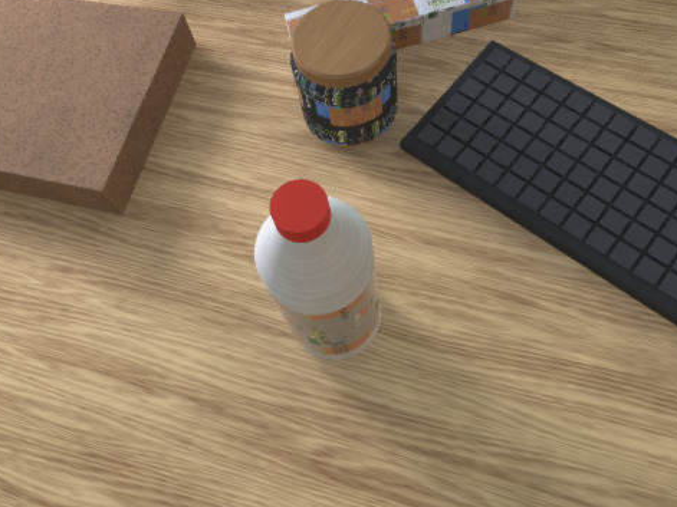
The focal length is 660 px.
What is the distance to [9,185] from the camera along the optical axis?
21.65 inches

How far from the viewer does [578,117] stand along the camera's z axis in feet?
1.709

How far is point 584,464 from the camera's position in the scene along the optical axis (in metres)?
0.440

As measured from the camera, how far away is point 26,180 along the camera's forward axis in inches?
20.70

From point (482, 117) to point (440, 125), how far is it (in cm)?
3.4

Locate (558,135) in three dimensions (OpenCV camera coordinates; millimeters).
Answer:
(173, -93, 516)

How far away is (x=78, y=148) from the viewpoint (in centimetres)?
52.4

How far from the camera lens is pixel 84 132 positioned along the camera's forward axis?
0.530m

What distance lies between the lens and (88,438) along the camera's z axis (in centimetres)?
47.6

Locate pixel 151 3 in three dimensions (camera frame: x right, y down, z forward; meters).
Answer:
(-0.185, -0.248, 0.636)

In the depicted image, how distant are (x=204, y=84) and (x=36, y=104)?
5.66 inches

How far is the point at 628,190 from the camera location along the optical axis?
495 millimetres

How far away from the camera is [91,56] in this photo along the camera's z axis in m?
0.561

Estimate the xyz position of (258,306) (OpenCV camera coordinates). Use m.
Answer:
(-0.061, 0.040, 0.503)
